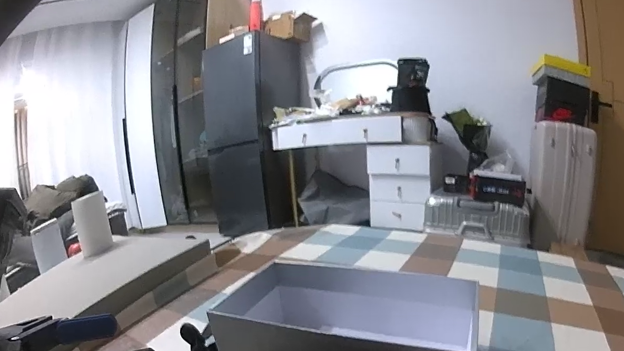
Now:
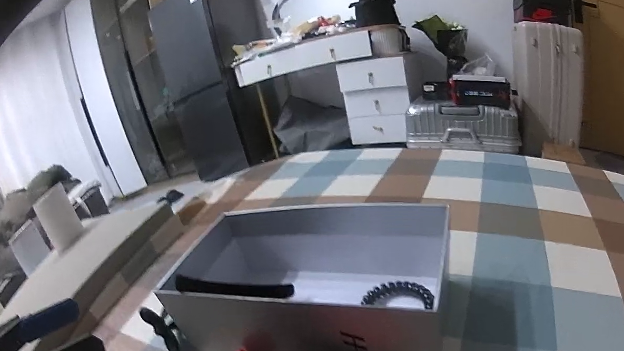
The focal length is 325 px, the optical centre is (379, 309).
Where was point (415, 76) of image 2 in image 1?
[438, 167]
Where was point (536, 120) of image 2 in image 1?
[546, 220]
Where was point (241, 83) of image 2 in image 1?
[275, 146]
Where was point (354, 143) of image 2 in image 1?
[373, 225]
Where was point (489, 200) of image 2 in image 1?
[504, 286]
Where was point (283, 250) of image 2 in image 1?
[321, 303]
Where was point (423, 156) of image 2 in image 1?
[446, 243]
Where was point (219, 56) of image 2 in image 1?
[260, 114]
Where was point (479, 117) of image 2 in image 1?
[493, 213]
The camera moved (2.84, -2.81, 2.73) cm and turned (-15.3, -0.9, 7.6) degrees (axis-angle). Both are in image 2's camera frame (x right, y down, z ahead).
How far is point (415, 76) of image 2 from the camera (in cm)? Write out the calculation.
In image 1: (438, 167)
Lens distortion: too large to triangulate
Depth ≈ 136.0 cm
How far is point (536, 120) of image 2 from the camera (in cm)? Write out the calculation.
In image 1: (546, 220)
Lens distortion: too large to triangulate
Depth ≈ 115.0 cm
